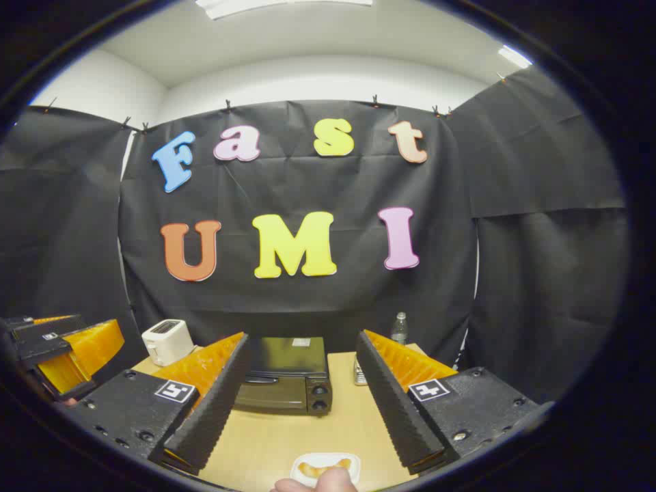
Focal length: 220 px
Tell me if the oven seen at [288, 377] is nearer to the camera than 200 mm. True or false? False.
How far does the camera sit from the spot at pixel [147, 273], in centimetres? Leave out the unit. 71.8
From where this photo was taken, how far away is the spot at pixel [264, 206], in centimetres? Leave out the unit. 90.6
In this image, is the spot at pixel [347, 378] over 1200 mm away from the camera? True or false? False.
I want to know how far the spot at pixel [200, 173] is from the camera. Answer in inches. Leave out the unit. 32.6
